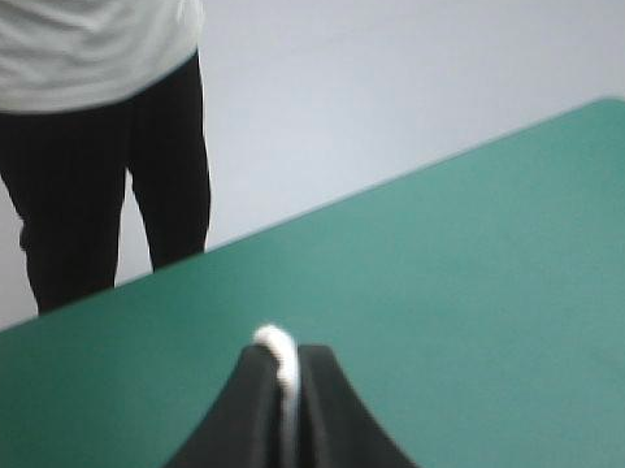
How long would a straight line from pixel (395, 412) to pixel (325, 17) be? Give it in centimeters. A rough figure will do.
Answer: It comes to 234 centimeters.
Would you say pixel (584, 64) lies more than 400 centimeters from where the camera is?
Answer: no
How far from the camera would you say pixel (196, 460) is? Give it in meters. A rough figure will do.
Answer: 0.08 meters.
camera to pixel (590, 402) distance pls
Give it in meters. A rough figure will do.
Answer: 0.60 meters from the camera.
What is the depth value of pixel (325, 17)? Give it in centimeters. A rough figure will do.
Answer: About 268 centimeters from the camera.
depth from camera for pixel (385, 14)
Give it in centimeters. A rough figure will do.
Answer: The camera is 265 centimeters from pixel (385, 14).
